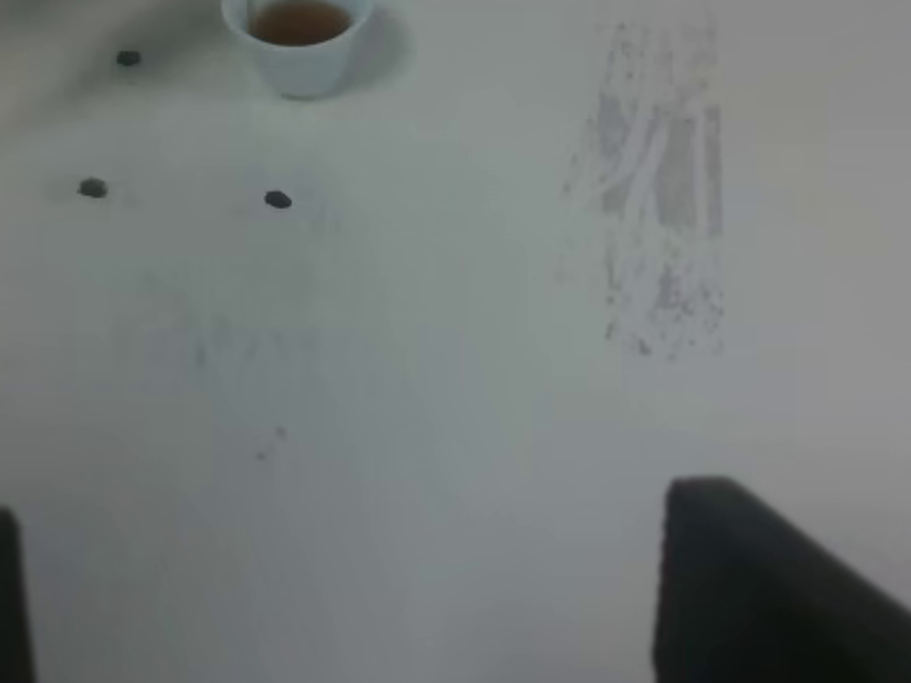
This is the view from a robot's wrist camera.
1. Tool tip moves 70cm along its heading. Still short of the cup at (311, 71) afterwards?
No.
